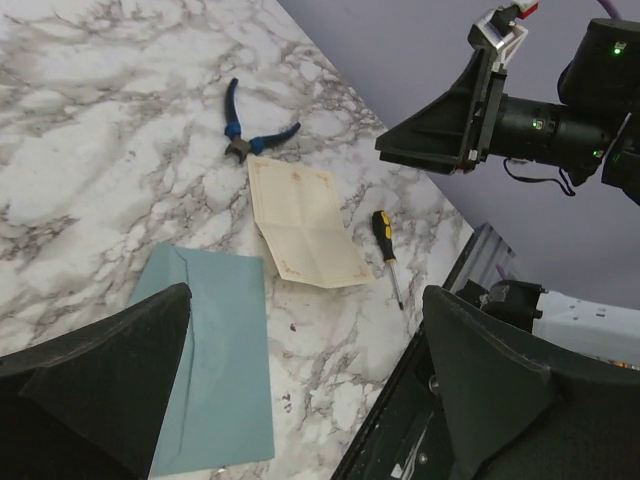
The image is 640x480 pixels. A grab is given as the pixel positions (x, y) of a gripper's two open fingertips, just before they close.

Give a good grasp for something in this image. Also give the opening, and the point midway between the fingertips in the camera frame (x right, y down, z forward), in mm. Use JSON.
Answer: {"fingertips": [[256, 134], [281, 151]], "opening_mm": 43, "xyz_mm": [-79, -148, 572]}

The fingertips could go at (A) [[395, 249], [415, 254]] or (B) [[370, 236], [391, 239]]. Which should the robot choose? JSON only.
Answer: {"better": "B", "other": "misses"}

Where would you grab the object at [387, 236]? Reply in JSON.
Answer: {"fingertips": [[367, 239], [394, 235]]}

